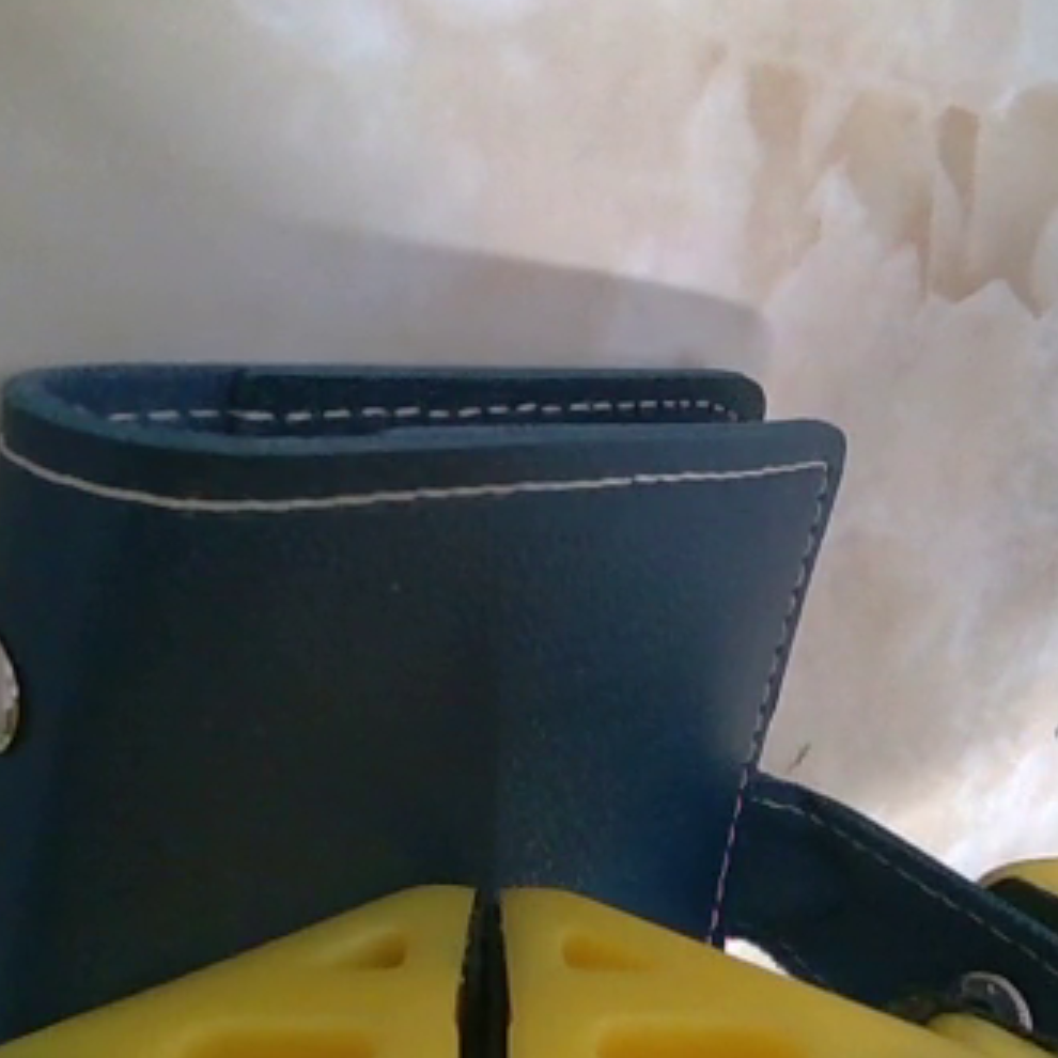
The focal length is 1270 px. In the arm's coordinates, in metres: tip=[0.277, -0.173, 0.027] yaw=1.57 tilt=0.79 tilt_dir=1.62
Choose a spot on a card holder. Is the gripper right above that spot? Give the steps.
Card holder: at (399, 639)
Spot straight below the gripper: (349, 848)
Offset right in the image ≈ -0.006 m (as if seen from straight overhead; perspective puts the point's pixel right of the landing spot)
Offset up in the image ≈ 0.027 m
Image right, in the arm's axes = (cos(yaw), sin(yaw)) = (cos(1.57), sin(1.57)) = (0.001, 1.000)
Image up, in the arm's axes = (-sin(yaw), cos(yaw)) = (-1.000, 0.001)
Move = offset right × image right + offset up × image up = -0.006 × (0.001, 1.000) + 0.027 × (-1.000, 0.001) = (-0.027, -0.006) m
New position = tip + move = (0.277, -0.173) + (-0.027, -0.006) = (0.250, -0.179) m
Distance to move = √((-0.027)² + (-0.006)²) = 0.028 m
Lined up (within 0.02 m)? 0.028 ≥ 0.02, so no
